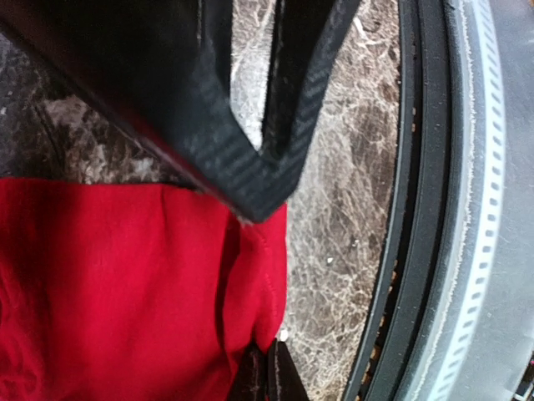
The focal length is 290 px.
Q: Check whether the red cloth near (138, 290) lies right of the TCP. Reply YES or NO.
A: NO.
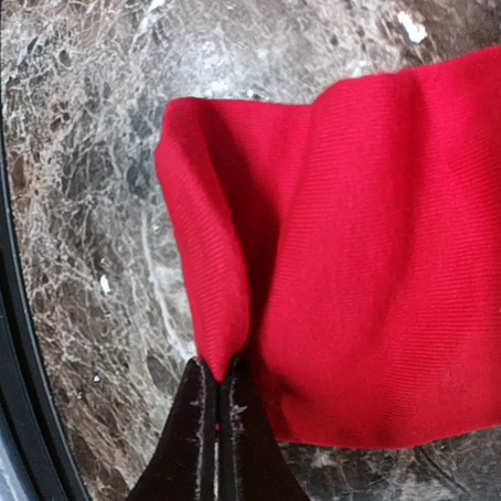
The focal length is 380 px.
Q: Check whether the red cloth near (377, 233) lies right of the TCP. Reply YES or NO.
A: YES.
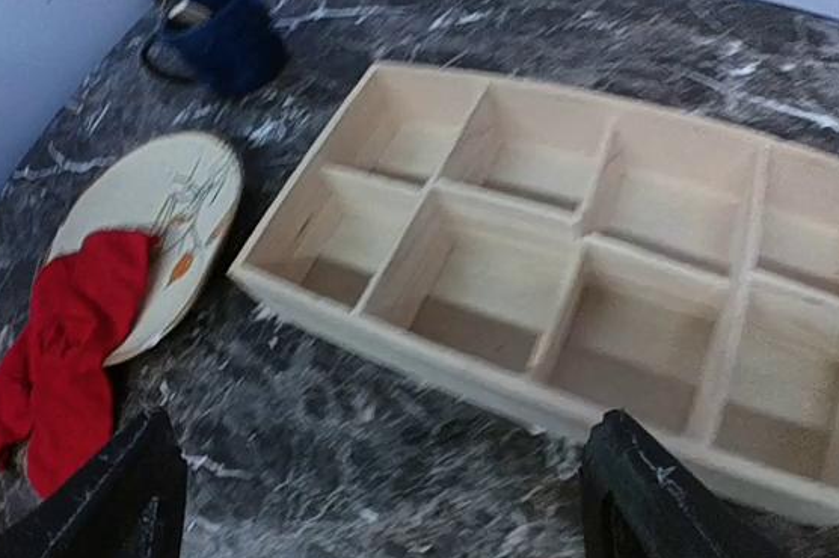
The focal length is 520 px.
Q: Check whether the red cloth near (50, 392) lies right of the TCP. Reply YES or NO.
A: NO.
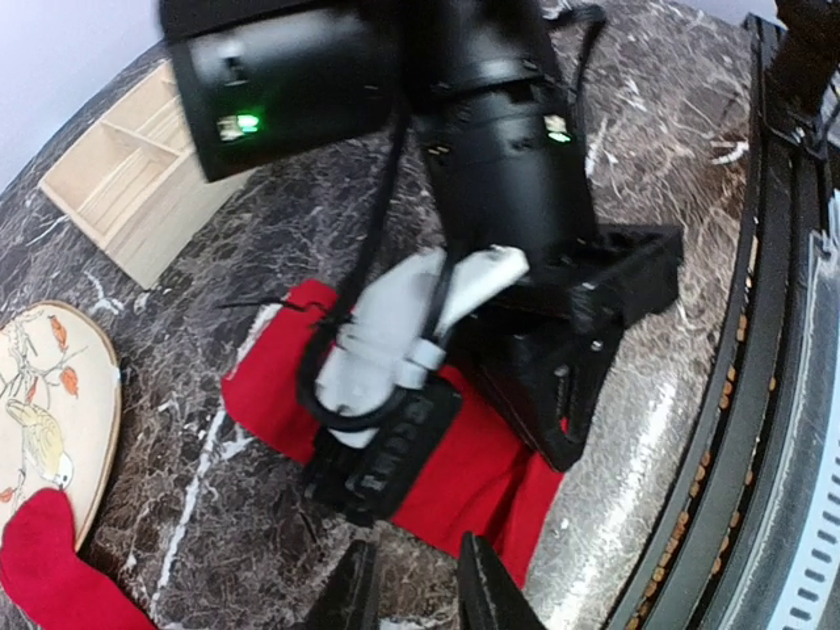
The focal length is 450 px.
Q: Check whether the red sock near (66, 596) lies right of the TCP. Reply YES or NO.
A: NO.
